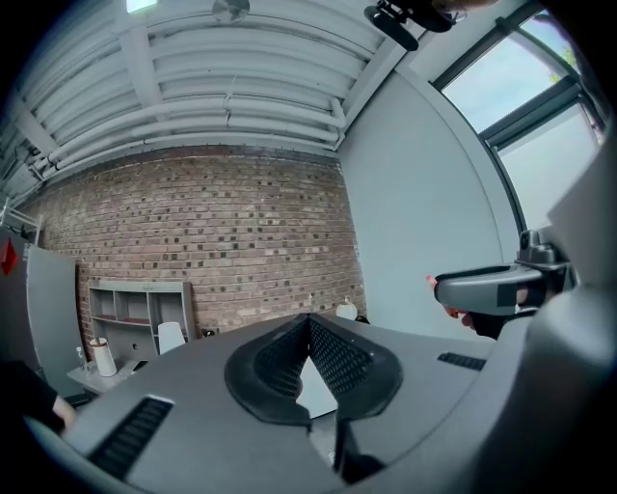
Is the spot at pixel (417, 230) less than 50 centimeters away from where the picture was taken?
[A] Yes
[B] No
[B]

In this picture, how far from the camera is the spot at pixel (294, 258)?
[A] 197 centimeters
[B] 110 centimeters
[B]

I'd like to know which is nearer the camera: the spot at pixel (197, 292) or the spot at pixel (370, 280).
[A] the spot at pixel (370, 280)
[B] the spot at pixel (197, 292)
[B]

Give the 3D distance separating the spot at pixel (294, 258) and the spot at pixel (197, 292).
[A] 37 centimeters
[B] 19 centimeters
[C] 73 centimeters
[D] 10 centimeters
[C]

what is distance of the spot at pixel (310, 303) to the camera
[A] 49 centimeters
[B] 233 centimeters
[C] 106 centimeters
[C]

